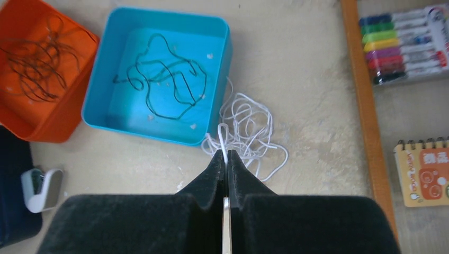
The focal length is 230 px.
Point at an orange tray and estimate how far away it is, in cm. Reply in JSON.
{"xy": [38, 112], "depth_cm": 38.7}
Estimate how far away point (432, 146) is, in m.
0.296
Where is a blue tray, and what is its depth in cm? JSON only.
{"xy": [158, 43], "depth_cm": 38.3}
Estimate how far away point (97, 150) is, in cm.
37.1
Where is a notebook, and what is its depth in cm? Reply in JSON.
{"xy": [421, 157], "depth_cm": 29.5}
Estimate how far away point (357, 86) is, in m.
0.323
